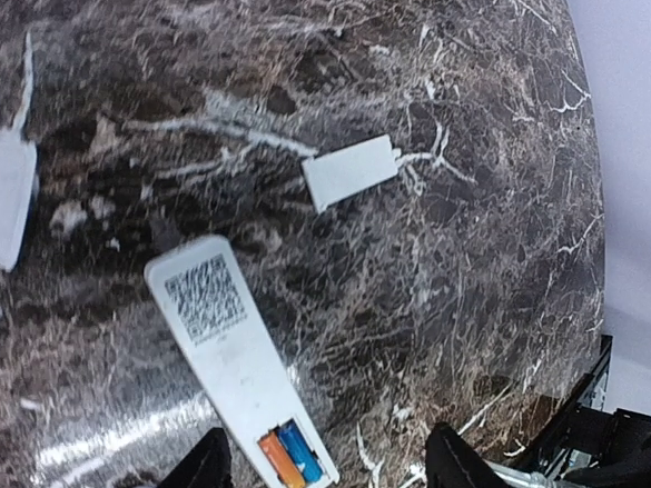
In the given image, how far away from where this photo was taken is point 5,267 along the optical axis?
0.11m

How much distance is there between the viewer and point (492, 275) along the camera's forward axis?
0.927 ft

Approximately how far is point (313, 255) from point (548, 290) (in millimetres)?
285

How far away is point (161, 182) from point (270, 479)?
0.482 ft

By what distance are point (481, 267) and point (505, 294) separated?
0.160 ft

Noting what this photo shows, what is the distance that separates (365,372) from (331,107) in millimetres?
151

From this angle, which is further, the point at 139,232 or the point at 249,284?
the point at 249,284

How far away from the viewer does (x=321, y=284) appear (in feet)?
0.64

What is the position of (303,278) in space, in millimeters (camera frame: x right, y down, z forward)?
(-11, 17, 189)

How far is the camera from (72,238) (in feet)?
0.42

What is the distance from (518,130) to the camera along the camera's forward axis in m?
0.30

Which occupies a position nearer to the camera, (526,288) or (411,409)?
(411,409)

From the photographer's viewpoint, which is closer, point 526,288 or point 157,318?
point 157,318

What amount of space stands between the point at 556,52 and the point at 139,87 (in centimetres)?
45.9

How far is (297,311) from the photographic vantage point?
0.617 ft

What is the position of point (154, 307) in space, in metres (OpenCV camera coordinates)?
(-0.073, 0.027, 0.150)

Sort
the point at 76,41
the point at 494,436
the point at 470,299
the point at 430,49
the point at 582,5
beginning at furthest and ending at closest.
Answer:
the point at 582,5 > the point at 494,436 > the point at 470,299 > the point at 430,49 > the point at 76,41

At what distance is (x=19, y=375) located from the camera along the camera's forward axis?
116 millimetres

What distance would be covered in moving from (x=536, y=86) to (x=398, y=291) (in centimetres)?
27.7

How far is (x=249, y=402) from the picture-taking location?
153mm

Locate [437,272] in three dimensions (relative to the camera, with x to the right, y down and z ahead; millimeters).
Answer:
(74, 19, 245)

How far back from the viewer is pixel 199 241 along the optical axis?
0.472 ft

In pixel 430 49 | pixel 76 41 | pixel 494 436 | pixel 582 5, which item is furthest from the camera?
pixel 582 5
